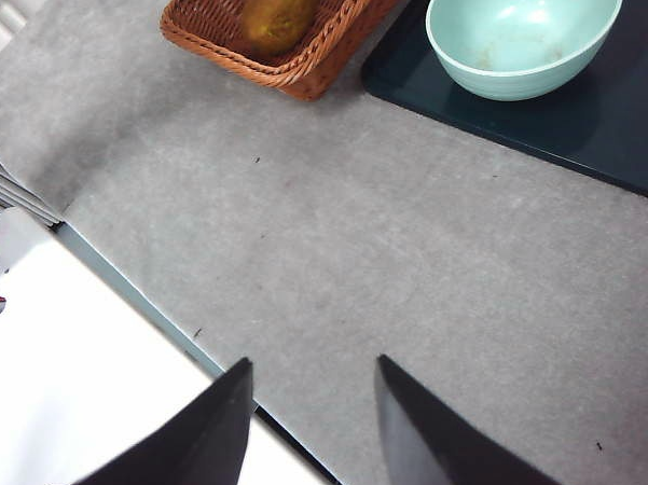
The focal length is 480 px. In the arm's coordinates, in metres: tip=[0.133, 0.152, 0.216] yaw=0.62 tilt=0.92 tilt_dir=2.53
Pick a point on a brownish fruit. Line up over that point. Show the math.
Brownish fruit: pixel (273, 23)
Going straight down, the gripper lands at: (443, 452)
Gap right in the picture ≈ -0.097 m
Gap up in the picture ≈ 0.343 m
Picture right, in the arm's axes = (cos(yaw), sin(yaw)) = (cos(0.62), sin(0.62)) = (0.814, 0.581)
Picture up, in the arm's axes = (-sin(yaw), cos(yaw)) = (-0.581, 0.814)
Move = gap right × picture right + gap up × picture up = -0.097 × (0.814, 0.581) + 0.343 × (-0.581, 0.814) = (-0.278, 0.223) m
New position = tip + move = (0.133, 0.152) + (-0.278, 0.223) = (-0.145, 0.375) m
Distance to move = √((-0.278)² + 0.223²) = 0.356 m
Lined up to begin with (within 0.02 m)? 0.356 ≥ 0.02, so no
